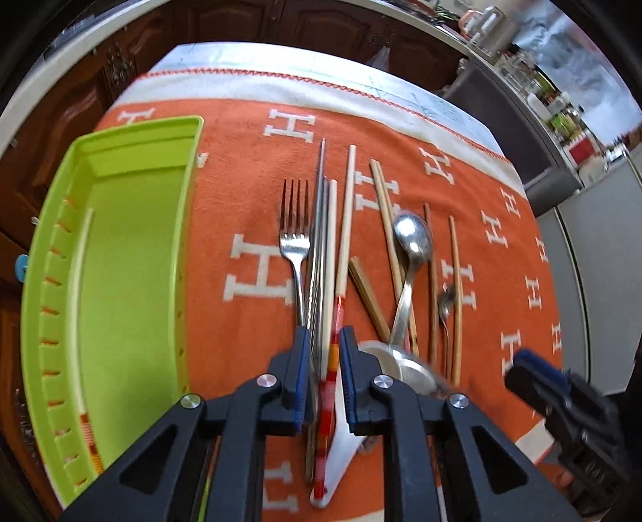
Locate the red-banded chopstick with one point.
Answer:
(335, 333)

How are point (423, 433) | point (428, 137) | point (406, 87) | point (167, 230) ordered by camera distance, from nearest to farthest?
1. point (423, 433)
2. point (167, 230)
3. point (428, 137)
4. point (406, 87)

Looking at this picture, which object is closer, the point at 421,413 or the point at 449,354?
the point at 421,413

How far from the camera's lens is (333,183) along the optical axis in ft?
0.628

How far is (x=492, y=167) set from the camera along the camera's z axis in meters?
0.315

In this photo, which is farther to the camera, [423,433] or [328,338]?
[328,338]

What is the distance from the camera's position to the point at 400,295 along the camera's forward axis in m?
0.175

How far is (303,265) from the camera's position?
0.168 meters

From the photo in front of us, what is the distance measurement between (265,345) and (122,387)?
0.343 feet

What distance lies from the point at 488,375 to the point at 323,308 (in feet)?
0.604

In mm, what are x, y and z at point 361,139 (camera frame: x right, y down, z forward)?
(44, -138, 228)

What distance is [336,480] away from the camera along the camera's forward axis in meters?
0.120

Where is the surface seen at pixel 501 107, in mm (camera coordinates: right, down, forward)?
(628, -570, 531)

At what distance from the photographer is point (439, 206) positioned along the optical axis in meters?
0.228

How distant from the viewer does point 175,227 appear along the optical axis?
106 mm

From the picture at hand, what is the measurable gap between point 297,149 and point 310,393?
194 mm

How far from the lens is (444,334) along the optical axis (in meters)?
0.183

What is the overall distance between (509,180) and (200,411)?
51.1 cm
